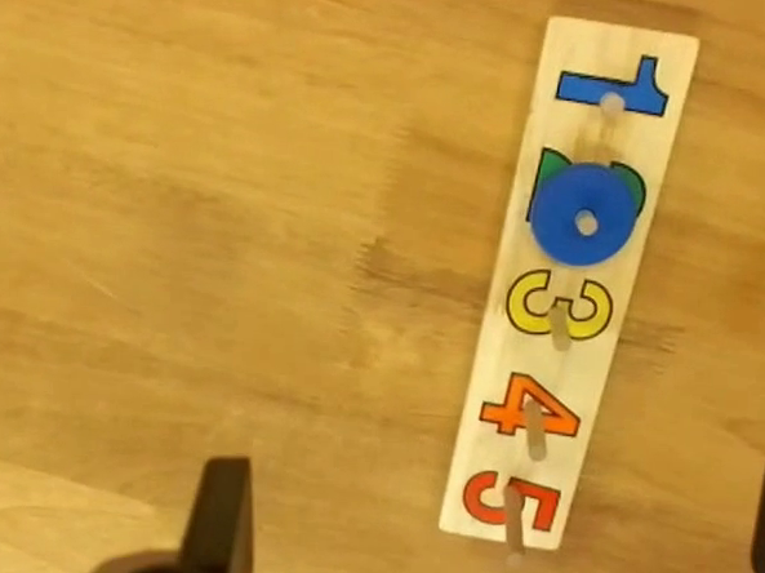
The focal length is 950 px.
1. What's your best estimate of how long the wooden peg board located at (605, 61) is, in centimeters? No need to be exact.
19cm
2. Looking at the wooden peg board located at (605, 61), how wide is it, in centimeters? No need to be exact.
5cm
